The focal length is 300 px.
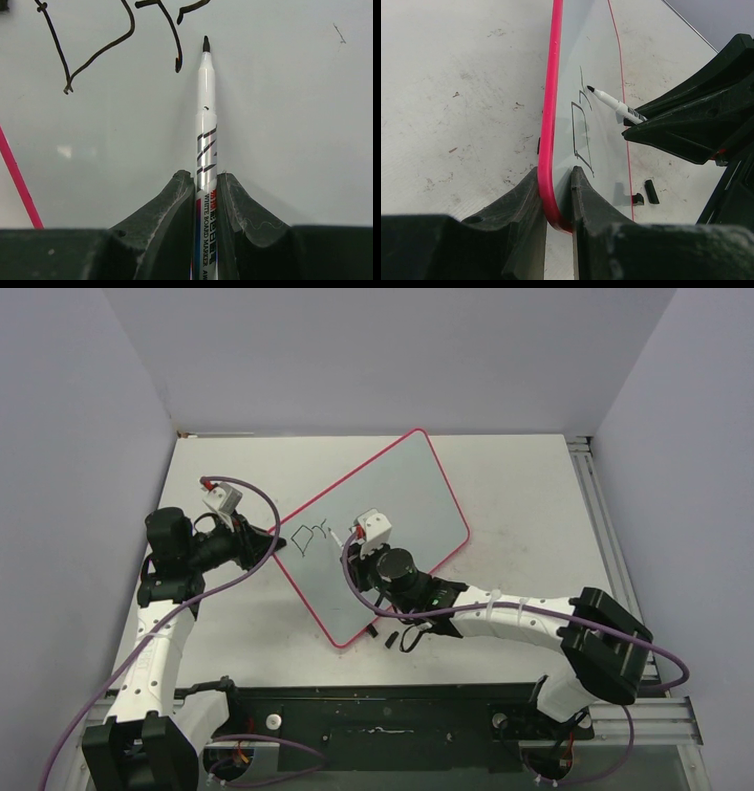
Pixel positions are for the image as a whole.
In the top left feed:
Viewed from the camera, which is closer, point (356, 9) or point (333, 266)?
point (333, 266)

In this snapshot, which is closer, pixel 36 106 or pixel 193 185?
pixel 193 185

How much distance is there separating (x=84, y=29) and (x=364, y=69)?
0.448ft

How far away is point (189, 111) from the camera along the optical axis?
0.153 metres

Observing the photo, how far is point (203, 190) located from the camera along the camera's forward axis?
0.421 feet

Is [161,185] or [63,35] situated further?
[161,185]

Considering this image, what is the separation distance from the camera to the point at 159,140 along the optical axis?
161 mm

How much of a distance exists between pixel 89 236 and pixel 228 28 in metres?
0.126

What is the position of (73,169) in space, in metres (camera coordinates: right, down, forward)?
(-0.063, 0.017, 0.173)

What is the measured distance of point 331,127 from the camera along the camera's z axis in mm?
153

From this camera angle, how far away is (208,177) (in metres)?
0.132

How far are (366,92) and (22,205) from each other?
349 mm

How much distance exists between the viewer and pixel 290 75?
0.470ft

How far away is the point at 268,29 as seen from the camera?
137mm

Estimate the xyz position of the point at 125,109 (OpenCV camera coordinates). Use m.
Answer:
(-0.031, -0.016, 0.157)

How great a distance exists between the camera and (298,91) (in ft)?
0.479

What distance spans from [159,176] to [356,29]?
12.3 centimetres
